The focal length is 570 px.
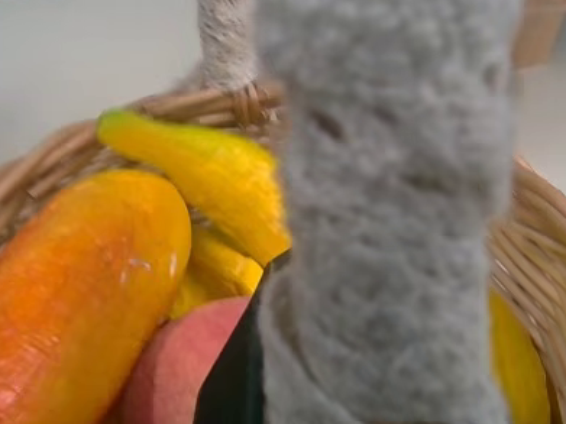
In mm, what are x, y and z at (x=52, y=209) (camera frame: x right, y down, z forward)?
(-65, -1, 162)

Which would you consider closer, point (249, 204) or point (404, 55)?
point (404, 55)

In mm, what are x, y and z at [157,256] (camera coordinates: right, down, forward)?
(-36, 13, 163)

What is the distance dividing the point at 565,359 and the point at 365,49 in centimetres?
15.2

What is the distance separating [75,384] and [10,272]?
0.108 feet

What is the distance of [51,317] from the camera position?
137 millimetres

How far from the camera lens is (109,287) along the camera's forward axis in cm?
14.8

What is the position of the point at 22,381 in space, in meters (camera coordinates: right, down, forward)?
(-0.059, 0.039, 0.129)

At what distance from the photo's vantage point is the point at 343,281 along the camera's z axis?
52mm

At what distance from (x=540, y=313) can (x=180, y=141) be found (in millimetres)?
130

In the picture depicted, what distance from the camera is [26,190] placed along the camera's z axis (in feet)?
0.621

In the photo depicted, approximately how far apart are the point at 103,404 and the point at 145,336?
2.1 centimetres

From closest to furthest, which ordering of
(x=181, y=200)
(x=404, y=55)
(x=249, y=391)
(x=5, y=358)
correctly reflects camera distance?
(x=404, y=55)
(x=249, y=391)
(x=5, y=358)
(x=181, y=200)

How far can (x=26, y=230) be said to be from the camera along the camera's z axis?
6.20 inches

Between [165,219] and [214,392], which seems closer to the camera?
[214,392]

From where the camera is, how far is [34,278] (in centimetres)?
14.1

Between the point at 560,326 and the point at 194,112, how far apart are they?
5.92 inches

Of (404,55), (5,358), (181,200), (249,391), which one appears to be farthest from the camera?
(181,200)

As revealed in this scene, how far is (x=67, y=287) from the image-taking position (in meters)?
0.143

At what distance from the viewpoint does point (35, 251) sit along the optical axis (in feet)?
0.485

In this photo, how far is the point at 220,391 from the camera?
68 millimetres

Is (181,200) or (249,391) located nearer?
(249,391)

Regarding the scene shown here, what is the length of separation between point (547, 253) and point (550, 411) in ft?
0.152
